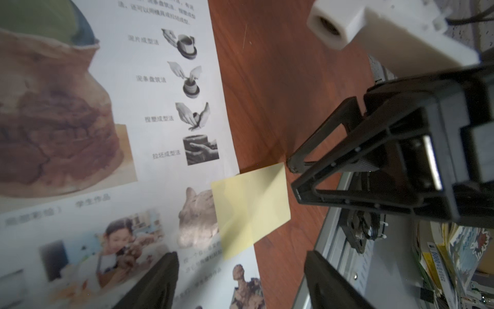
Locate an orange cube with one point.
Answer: I can't find the orange cube in this picture.
